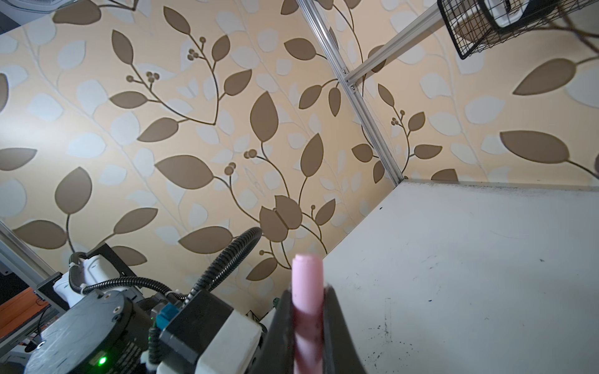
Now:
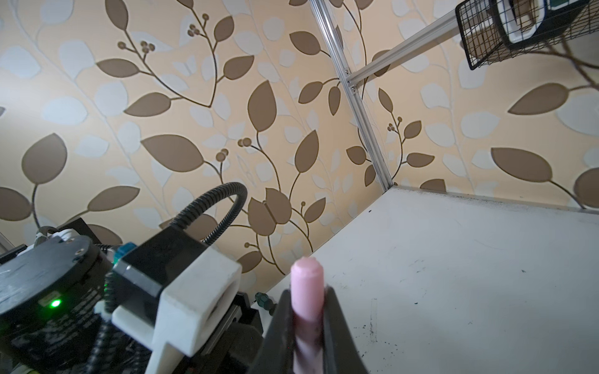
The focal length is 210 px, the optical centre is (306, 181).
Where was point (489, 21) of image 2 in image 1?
[475, 7]
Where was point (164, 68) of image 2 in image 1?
[169, 94]
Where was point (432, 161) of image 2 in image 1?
[440, 151]
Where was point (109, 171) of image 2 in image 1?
[129, 195]
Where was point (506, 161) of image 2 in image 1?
[518, 145]
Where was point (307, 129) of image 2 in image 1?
[310, 133]
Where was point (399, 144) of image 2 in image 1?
[405, 137]
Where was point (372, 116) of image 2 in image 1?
[374, 112]
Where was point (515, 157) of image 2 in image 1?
[526, 139]
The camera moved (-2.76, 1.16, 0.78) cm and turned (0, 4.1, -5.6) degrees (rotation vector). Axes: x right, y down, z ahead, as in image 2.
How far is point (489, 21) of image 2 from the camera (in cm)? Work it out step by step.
Match in image 1: (475, 7)
Lens distortion: small, but non-square pixels can throw off triangulation
Depth by eye ≈ 29.3 cm
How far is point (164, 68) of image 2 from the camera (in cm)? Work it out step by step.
Match in image 1: (169, 94)
Lens distortion: small, but non-square pixels can throw off triangulation
Depth by eye ≈ 57.4 cm
